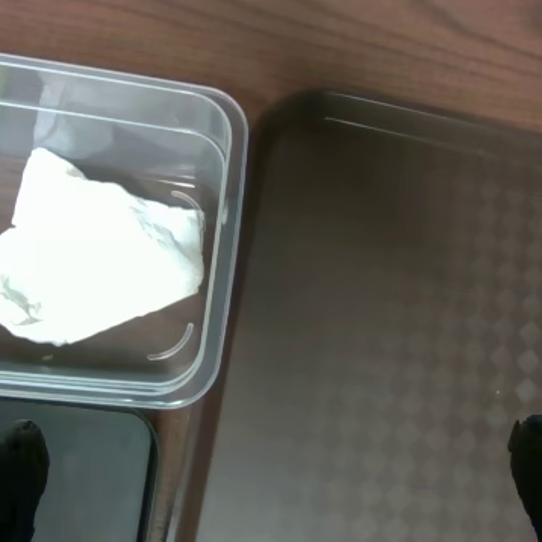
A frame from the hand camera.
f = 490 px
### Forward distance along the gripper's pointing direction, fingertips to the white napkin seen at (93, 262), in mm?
170 mm

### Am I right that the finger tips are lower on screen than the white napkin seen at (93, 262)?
yes

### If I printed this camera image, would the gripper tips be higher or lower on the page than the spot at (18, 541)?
higher

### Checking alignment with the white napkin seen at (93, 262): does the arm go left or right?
left

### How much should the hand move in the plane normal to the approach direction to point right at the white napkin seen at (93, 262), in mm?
102 mm left, 41 mm down

